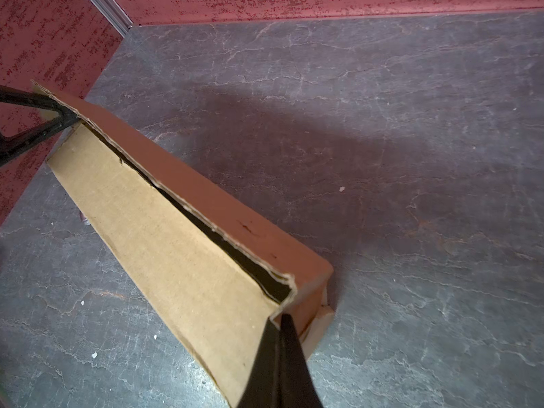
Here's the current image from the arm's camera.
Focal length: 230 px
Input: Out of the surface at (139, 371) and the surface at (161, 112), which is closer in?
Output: surface at (139, 371)
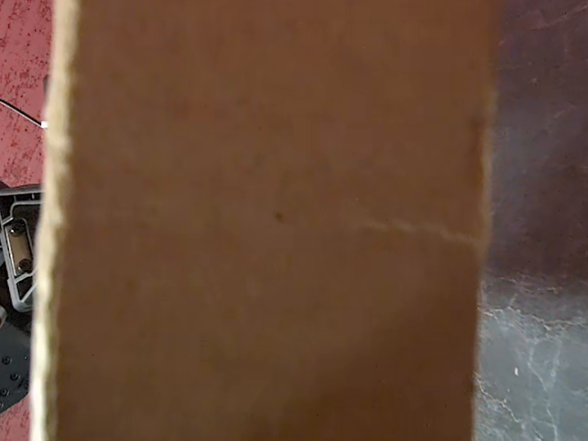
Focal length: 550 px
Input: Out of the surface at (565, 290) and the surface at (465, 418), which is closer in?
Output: surface at (465, 418)
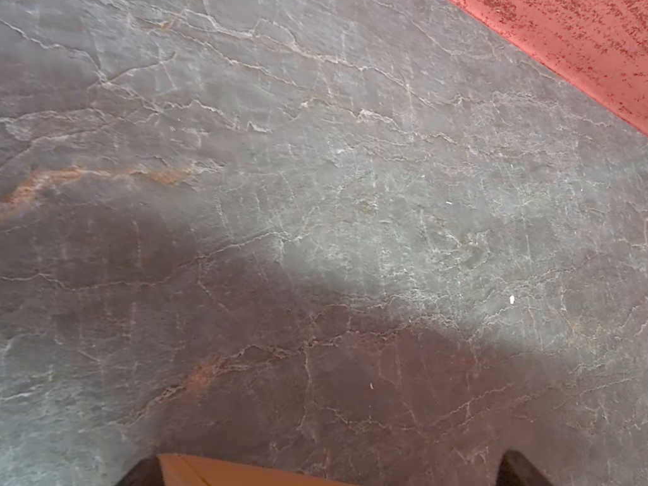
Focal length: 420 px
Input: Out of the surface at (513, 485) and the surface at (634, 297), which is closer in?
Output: surface at (513, 485)
